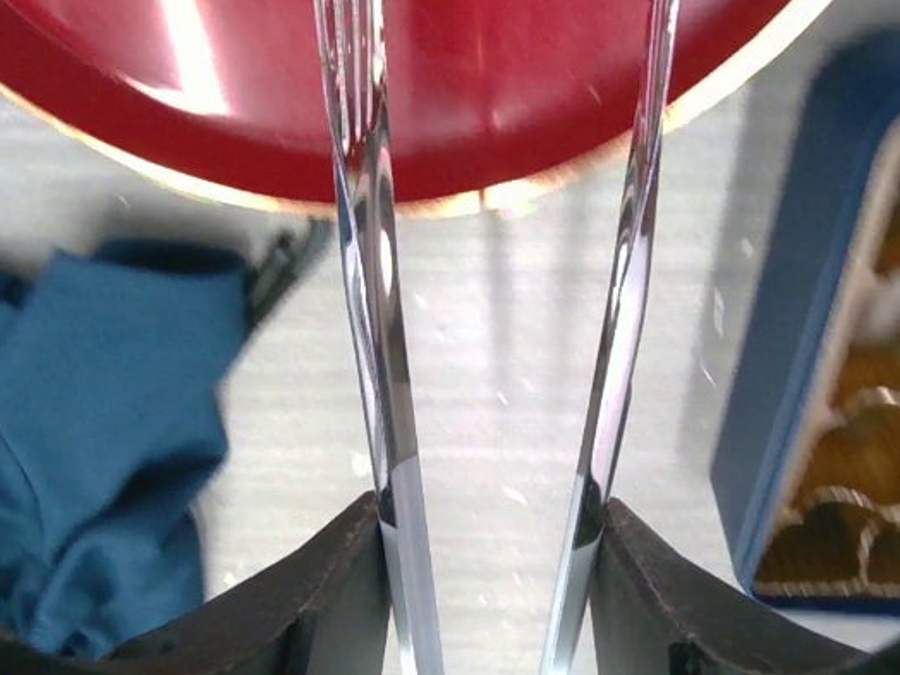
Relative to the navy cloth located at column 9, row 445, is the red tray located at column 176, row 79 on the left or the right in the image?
Right
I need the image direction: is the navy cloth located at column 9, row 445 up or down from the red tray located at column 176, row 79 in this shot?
Down
